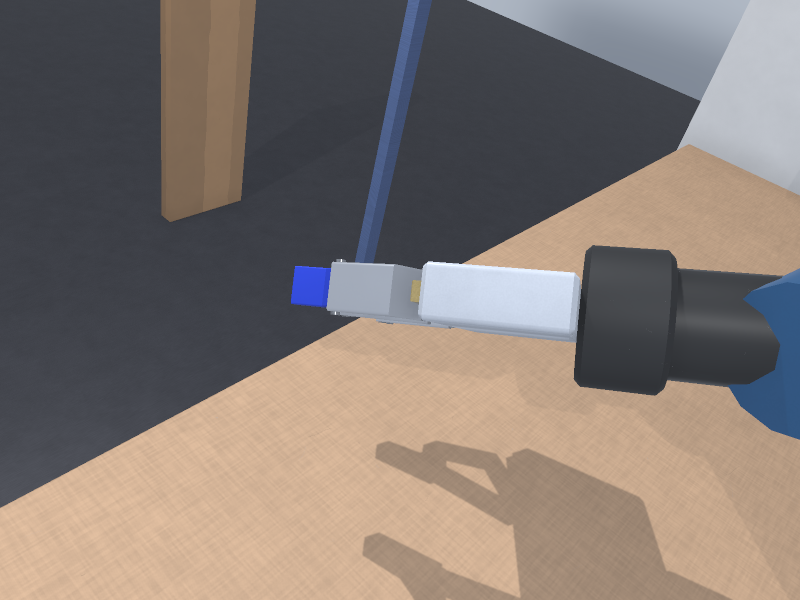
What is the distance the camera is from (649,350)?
0.294 m

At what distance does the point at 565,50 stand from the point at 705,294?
471.2 cm

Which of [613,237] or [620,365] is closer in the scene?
[620,365]

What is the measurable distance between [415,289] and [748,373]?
0.149m

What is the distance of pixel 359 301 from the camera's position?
307 mm

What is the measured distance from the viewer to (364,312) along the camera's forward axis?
12.01 inches

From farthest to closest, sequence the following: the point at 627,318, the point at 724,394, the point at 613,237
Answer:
1. the point at 613,237
2. the point at 724,394
3. the point at 627,318

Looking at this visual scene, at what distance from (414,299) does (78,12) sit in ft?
12.036

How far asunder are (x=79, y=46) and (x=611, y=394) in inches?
124.53

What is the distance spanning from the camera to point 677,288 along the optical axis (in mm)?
296

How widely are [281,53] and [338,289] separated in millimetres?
3404

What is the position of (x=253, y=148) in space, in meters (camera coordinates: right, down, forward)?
(-0.553, -0.572, 2.578)

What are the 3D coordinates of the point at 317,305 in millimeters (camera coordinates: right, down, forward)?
(-40, 3, 333)

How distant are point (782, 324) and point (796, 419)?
0.041 metres

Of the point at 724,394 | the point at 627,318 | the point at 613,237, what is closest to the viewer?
the point at 627,318

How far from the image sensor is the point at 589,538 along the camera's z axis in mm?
395

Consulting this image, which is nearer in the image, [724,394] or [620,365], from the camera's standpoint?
[620,365]

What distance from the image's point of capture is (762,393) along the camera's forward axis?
0.297 m

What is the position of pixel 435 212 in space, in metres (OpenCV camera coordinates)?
(0.129, -0.318, 2.480)

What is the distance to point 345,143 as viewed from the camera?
9.105 feet

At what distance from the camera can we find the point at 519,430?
452 millimetres

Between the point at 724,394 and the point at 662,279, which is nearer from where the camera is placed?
the point at 662,279

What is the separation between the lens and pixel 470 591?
353mm
